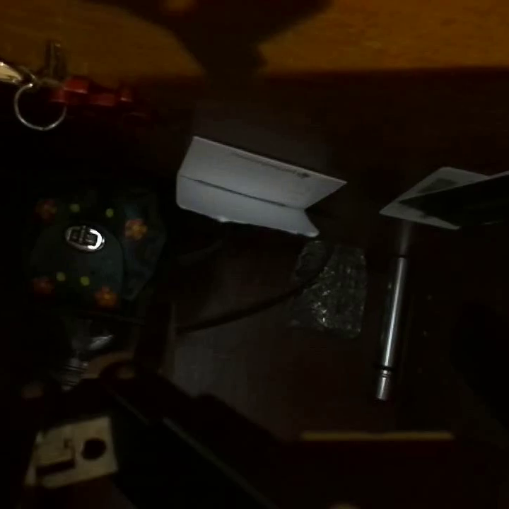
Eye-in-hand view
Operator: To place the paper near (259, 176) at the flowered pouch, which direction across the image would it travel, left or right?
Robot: left
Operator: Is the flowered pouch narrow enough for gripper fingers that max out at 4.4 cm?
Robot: no
